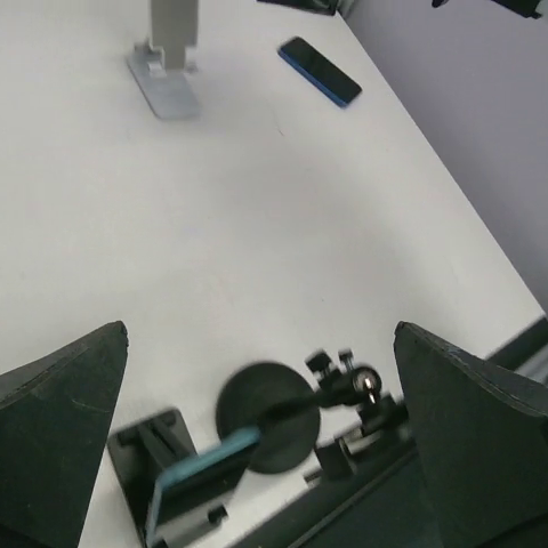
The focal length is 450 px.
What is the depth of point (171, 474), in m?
0.253
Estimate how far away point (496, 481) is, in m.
0.084
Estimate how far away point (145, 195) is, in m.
0.512
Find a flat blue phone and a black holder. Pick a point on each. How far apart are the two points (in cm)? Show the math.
Flat blue phone: at (320, 71), depth ≈ 72.7 cm
Black holder: at (151, 443), depth ≈ 36.7 cm
Difference across the image ≈ 51.0 cm
Depth difference = 72.7 - 36.7 = 36.0 cm
Total distance = √(difference across the image² + depth difference²) = √(51.0² + 36.0²) = 62.4 cm
